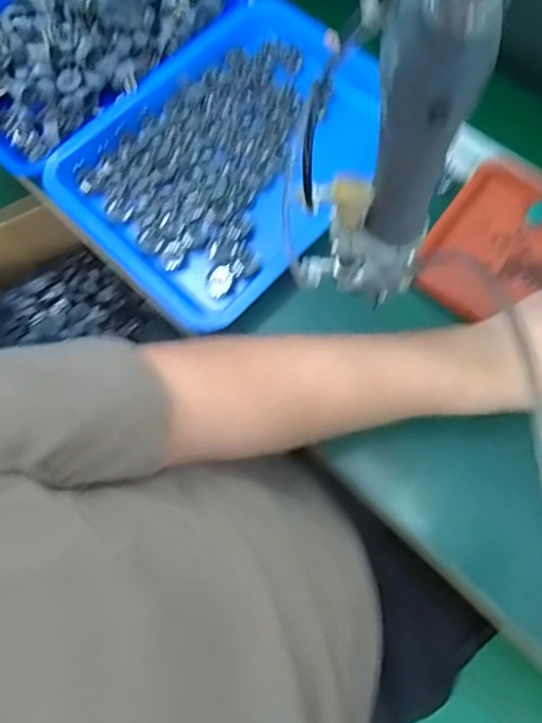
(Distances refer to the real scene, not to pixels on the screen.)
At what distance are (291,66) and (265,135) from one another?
0.316ft

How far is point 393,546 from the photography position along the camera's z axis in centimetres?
55.8

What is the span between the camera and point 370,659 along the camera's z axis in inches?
19.04

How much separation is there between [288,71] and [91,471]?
46.9 cm

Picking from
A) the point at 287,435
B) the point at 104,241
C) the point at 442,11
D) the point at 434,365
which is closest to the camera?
the point at 442,11

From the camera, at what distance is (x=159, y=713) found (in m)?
0.245

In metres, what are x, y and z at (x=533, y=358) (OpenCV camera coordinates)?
(0.165, -0.003, 0.329)

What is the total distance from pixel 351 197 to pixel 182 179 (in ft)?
1.030

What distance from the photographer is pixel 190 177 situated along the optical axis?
1.745 feet

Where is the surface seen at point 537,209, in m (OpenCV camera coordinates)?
(0.254, -0.145, 0.482)

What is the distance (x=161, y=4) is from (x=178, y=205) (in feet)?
0.770

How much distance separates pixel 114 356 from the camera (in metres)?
0.361

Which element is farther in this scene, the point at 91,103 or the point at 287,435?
the point at 91,103

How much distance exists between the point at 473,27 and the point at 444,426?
1.142 ft

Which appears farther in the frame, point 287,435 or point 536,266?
point 536,266

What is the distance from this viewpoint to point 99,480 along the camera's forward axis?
31.0cm

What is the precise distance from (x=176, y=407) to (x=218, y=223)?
227 mm

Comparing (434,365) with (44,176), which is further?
(44,176)

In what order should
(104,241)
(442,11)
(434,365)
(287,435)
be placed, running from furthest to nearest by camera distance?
(104,241) → (287,435) → (434,365) → (442,11)

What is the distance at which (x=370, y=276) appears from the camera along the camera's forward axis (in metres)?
0.371

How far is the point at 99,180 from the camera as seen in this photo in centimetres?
54.2

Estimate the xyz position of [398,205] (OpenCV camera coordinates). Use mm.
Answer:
(63, -77, 251)

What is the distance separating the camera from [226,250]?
50.3 cm
